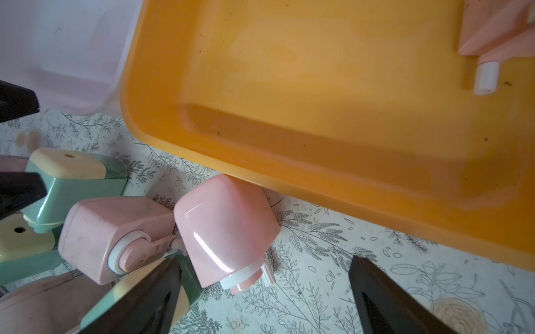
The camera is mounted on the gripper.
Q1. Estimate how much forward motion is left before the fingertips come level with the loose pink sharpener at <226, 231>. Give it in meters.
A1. about 0.036 m

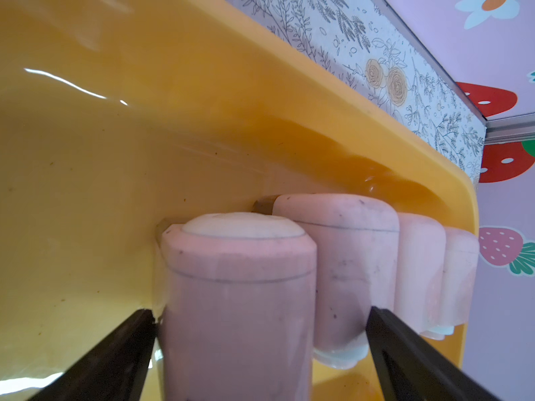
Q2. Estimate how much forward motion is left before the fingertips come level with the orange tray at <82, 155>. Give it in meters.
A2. about 0.046 m

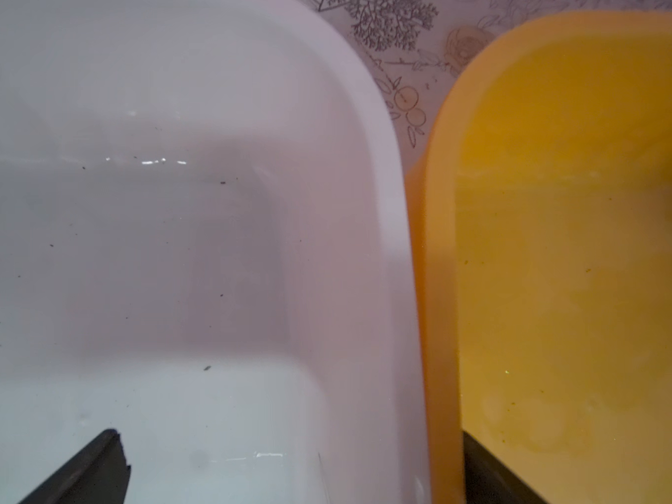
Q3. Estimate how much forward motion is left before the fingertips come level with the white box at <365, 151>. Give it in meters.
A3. about 0.026 m

